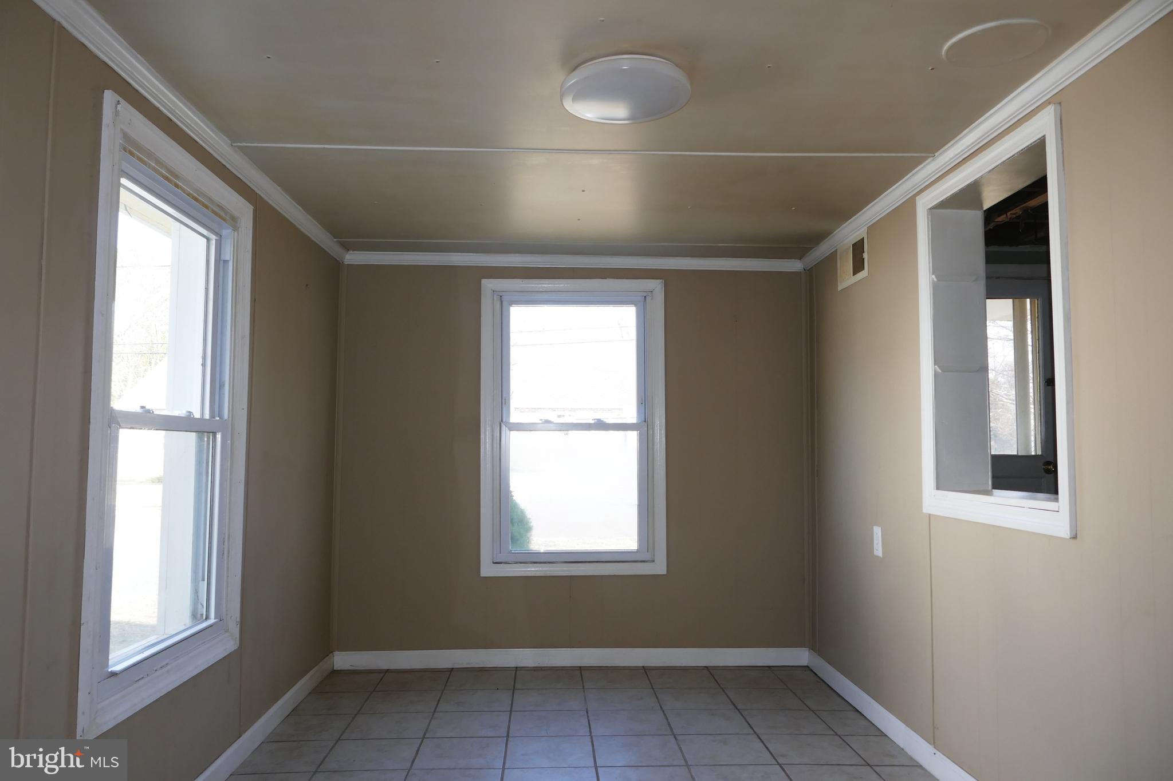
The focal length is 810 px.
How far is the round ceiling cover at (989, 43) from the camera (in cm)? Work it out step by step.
Edges: (941, 55), (1051, 31)
Real size ≈ 27.5 cm
Size in pixels = √((1051 - 941)² + (55 - 31)²) = 113 px
Distance = focal length · real size / size in pixels = 810 · 27.5 / 113 = 197.1 cm
